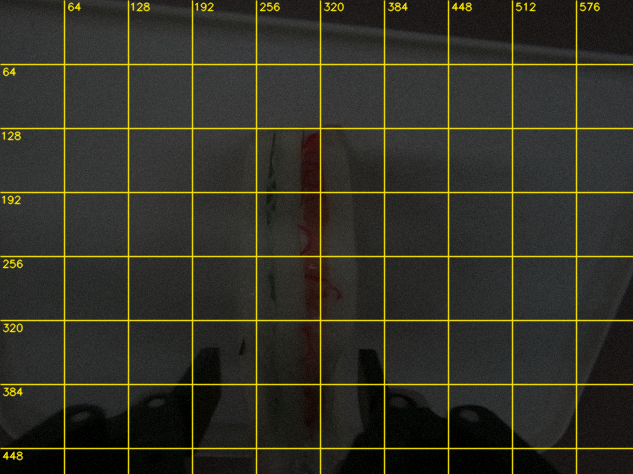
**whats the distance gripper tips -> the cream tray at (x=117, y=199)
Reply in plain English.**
Distance from the fingertips to the cream tray at (x=117, y=199): 12.8 centimeters.

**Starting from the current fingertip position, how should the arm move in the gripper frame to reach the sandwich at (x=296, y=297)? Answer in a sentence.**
To land the fingertips on the sandwich at (x=296, y=297), translate the gripper 0.4 centimeters to the right, 3.6 centimeters up and 1.8 centimeters back.

